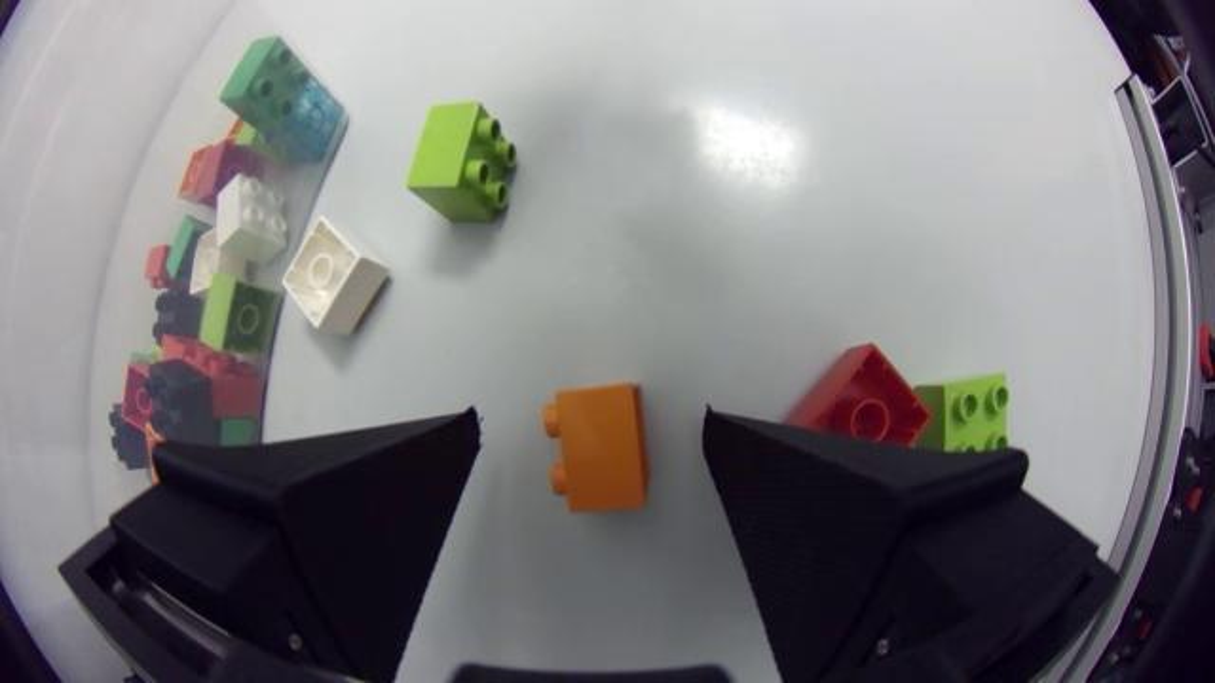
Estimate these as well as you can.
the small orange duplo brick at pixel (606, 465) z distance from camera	0.099 meters.
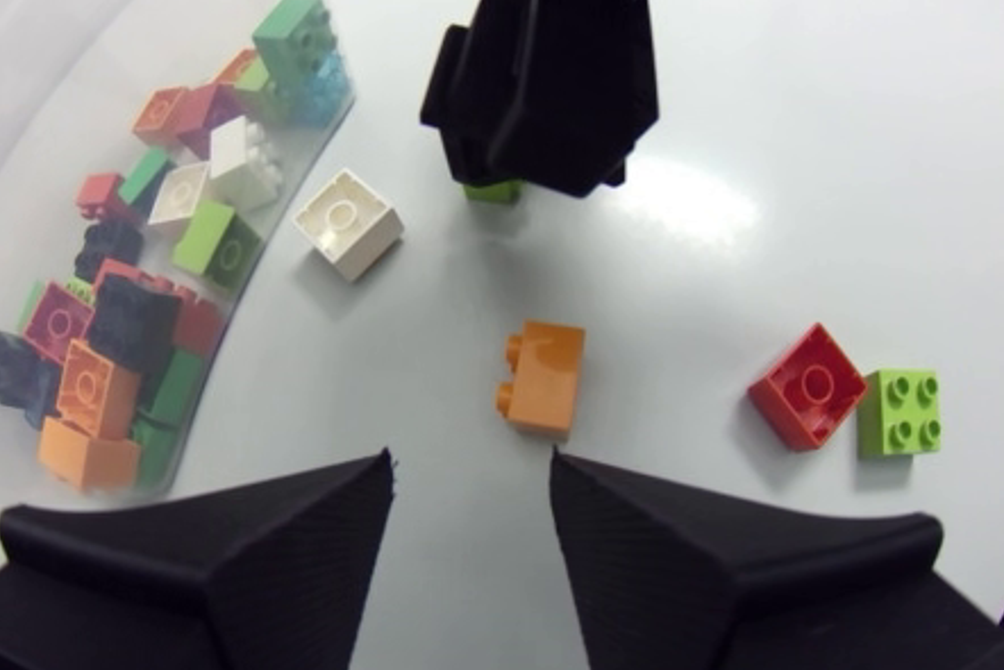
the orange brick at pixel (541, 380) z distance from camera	0.157 meters.
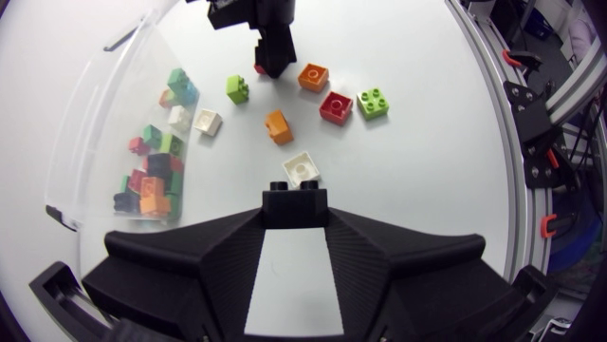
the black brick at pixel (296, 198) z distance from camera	0.103 meters.
